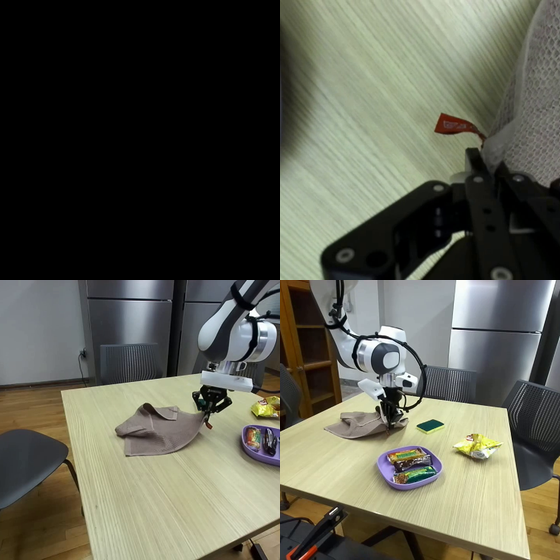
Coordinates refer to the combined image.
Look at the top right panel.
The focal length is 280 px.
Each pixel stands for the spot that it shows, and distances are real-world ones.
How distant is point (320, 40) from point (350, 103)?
45 mm

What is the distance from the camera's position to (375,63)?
0.193 m

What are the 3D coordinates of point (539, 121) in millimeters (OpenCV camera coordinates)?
(86, -14, 200)

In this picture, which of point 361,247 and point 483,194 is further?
point 483,194

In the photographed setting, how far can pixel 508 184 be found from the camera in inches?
4.76

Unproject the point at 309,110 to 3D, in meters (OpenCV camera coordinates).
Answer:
(-0.077, -0.021, 0.201)

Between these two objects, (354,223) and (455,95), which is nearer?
(455,95)

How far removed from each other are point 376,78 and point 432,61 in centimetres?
4.0

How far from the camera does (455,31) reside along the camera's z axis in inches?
7.43

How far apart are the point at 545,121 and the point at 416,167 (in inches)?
3.98

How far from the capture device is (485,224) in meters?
0.088

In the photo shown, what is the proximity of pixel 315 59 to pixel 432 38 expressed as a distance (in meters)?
0.078

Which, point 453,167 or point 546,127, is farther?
point 453,167

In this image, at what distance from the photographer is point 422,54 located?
19.3 centimetres

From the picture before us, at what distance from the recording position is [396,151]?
0.215m

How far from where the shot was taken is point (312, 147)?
0.210 meters

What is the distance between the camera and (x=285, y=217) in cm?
22.9
